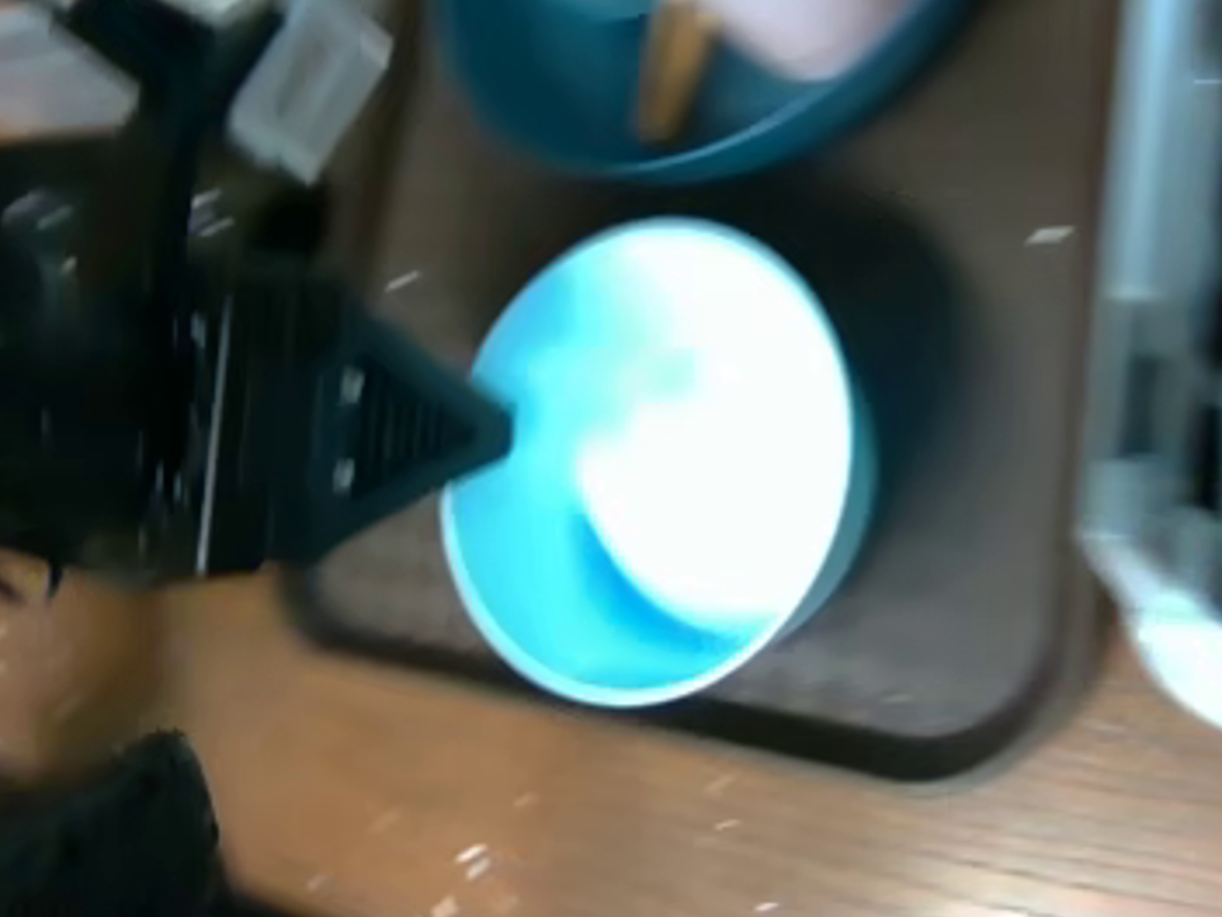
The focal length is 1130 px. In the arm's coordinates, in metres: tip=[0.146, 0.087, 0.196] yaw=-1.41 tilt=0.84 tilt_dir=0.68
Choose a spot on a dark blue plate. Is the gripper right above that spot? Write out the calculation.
Dark blue plate: pixel (546, 64)
Going straight down, the gripper lands at: (1162, 764)
Offset right in the image ≈ -0.179 m
Offset up in the image ≈ 0.230 m
Image right, in the arm's axes = (cos(yaw), sin(yaw)) = (cos(-1.41), sin(-1.41)) = (0.160, -0.987)
Image up, in the arm's axes = (-sin(yaw), cos(yaw)) = (0.987, 0.160)
Move = offset right × image right + offset up × image up = -0.179 × (0.160, -0.987) + 0.230 × (0.987, 0.160) = (0.198, 0.213) m
Goal = tip + move = (0.146, 0.087) + (0.198, 0.213) = (0.344, 0.300) m
Distance to move = √(0.198² + 0.213²) = 0.291 m
Lined up (within 0.02 m)? 0.291 ≥ 0.02, so no
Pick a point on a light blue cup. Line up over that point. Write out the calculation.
Light blue cup: pixel (654, 536)
Going straight down, the gripper lands at: (1162, 764)
Offset right in the image ≈ -0.134 m
Offset up in the image ≈ 0.062 m
Image right, in the arm's axes = (cos(yaw), sin(yaw)) = (cos(-1.41), sin(-1.41)) = (0.160, -0.987)
Image up, in the arm's axes = (-sin(yaw), cos(yaw)) = (0.987, 0.160)
Move = offset right × image right + offset up × image up = -0.134 × (0.160, -0.987) + 0.062 × (0.987, 0.160) = (0.040, 0.142) m
Goal = tip + move = (0.146, 0.087) + (0.040, 0.142) = (0.186, 0.229) m
Distance to move = √(0.040² + 0.142²) = 0.148 m
Lined up before the move (within 0.02 m)? 0.148 ≥ 0.02, so no
